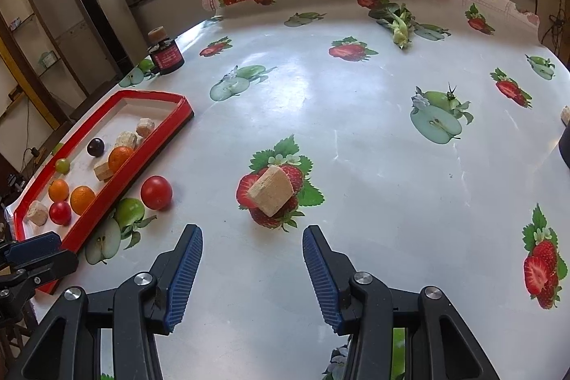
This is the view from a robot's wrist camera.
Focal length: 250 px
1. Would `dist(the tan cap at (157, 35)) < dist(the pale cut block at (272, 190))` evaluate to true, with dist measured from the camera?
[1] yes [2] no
[2] no
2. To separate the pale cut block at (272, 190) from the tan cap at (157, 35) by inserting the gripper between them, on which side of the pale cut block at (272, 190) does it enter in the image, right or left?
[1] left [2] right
[1] left
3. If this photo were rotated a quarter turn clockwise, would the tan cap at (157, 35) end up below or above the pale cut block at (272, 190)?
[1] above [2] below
[1] above
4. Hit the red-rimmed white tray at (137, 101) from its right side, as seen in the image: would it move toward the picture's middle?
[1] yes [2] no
[2] no
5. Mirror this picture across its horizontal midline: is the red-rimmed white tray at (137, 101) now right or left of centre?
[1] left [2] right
[1] left
